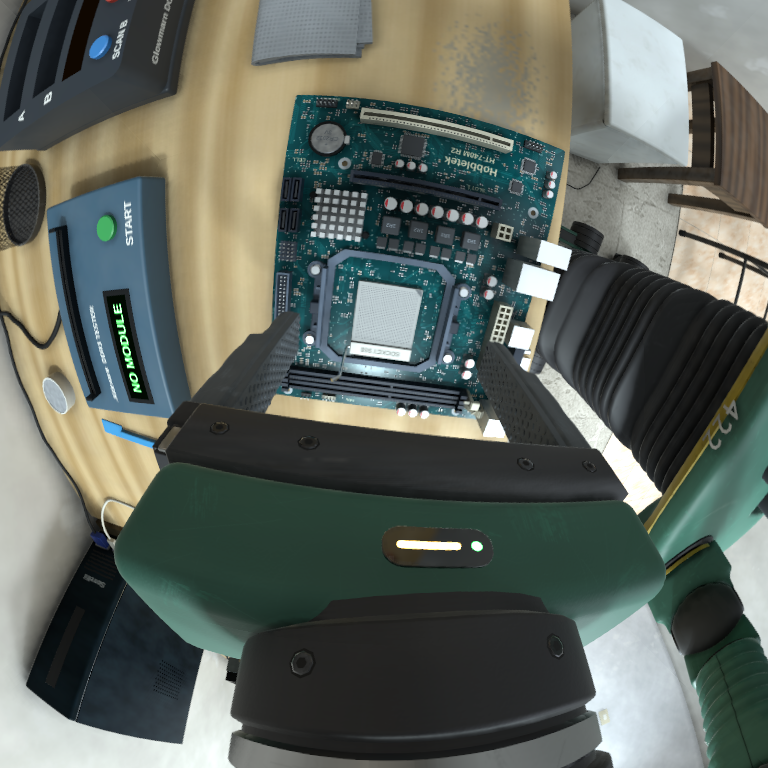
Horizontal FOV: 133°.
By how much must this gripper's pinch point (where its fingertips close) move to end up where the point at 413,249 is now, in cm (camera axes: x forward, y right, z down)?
(1.4, 1.4, -6.4)

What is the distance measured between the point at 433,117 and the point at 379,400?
8.01 inches

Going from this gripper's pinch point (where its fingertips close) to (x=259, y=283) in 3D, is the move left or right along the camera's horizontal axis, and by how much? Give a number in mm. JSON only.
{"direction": "left", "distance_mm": 90}

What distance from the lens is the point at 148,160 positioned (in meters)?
0.156

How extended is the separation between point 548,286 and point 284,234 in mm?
170

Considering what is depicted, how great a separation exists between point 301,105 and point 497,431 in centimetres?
26.1

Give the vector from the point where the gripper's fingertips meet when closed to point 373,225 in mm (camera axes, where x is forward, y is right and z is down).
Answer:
(6, -11, -77)

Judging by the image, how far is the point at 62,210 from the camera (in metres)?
0.135

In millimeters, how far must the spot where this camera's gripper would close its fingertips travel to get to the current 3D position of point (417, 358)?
55

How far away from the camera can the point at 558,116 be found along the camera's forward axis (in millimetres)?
149

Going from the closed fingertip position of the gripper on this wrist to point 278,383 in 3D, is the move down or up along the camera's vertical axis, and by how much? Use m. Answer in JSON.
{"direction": "down", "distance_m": 0.021}

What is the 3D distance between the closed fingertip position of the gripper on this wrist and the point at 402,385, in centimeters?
5.9

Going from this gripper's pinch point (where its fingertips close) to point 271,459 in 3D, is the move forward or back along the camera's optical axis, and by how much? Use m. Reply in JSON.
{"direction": "back", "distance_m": 0.122}

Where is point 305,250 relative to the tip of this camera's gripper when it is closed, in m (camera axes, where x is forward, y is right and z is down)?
(0.013, -0.055, -0.064)

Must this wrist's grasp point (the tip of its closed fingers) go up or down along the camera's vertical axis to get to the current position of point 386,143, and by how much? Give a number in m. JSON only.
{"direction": "up", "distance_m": 0.124}

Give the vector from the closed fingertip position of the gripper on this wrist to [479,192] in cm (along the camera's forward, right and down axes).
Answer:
(-0.5, 5.5, -9.9)

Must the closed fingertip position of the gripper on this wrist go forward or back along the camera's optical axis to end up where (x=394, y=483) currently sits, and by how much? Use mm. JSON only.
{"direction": "back", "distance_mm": 122}

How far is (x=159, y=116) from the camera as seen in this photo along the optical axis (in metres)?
0.140

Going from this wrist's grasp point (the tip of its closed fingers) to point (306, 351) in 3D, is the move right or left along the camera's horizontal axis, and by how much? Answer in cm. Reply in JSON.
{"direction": "left", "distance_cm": 6.0}

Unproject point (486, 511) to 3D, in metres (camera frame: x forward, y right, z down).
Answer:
(0.058, 0.019, 0.024)
